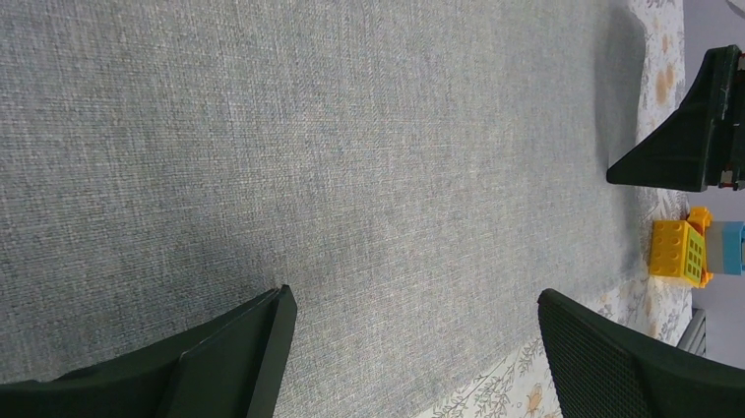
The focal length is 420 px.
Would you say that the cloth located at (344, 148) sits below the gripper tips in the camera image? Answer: No.
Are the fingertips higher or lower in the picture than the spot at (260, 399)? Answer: Higher.
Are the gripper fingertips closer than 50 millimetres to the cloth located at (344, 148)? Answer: No.
